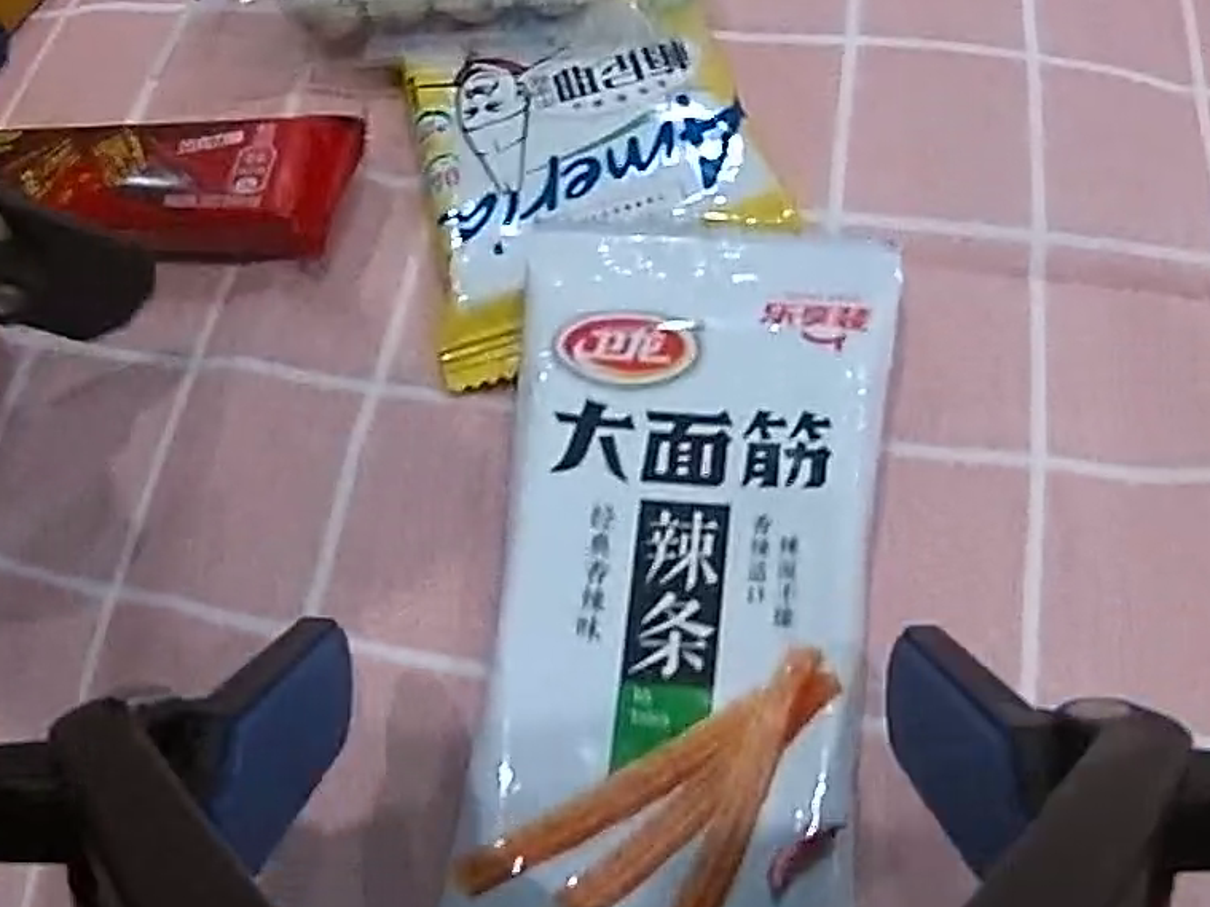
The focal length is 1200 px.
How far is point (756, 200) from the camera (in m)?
0.208
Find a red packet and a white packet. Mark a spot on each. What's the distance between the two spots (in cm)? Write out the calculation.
Red packet: at (203, 192), depth ≈ 21.0 cm
White packet: at (671, 724), depth ≈ 16.6 cm
Difference across the image ≈ 11.9 cm
Depth difference = 21.0 - 16.6 = 4.4 cm
Total distance = sqrt(difference across the image^2 + depth difference^2) = sqrt(11.9^2 + 4.4^2) = 12.7 cm
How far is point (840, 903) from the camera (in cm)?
15.6
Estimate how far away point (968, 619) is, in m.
0.180
